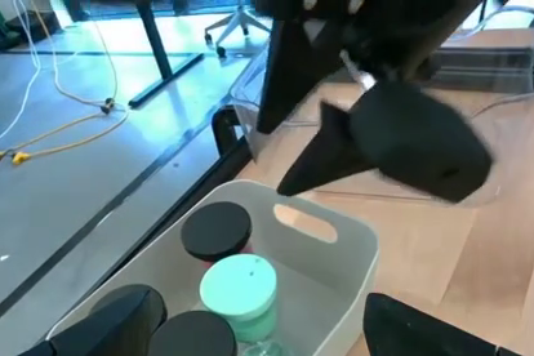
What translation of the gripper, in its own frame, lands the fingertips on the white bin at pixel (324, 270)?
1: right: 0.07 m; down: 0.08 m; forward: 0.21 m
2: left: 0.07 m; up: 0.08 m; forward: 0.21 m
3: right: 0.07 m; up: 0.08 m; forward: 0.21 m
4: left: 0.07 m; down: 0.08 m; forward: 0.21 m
1
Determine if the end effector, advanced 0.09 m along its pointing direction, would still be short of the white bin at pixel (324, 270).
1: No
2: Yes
2
